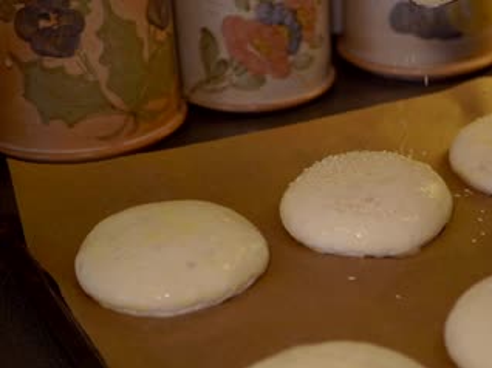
How far does the round flattened dough at [170, 257] lie from the point of view of this shot? Answer in cm.
Answer: about 75.2 cm
